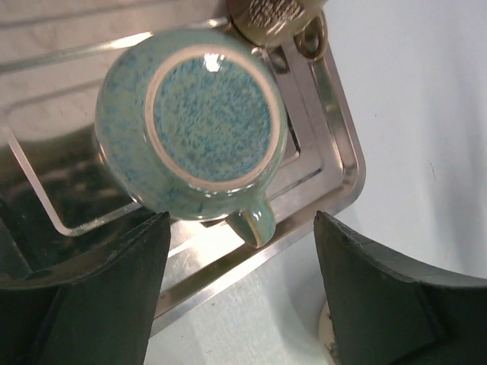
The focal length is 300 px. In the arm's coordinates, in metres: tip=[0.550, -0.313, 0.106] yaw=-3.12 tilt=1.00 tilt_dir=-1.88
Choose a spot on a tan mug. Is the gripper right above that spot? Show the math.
Tan mug: pixel (266, 22)
Where the gripper would land: (230, 218)
Gap right in the image ≈ 0.048 m
Gap up in the image ≈ 0.144 m
Image right, in the arm's axes = (cos(yaw), sin(yaw)) = (cos(-3.12), sin(-3.12)) = (-1.000, -0.022)
Image up, in the arm's axes = (-sin(yaw), cos(yaw)) = (0.022, -1.000)
Move = gap right × image right + gap up × image up = 0.048 × (-1.000, -0.022) + 0.144 × (0.022, -1.000) = (-0.045, -0.145) m
Target = tip + move = (0.550, -0.313) + (-0.045, -0.145) = (0.505, -0.458) m
Distance to move = √((-0.045)² + (-0.145)²) = 0.152 m
Lined up (within 0.02 m)? 0.152 ≥ 0.02, so no
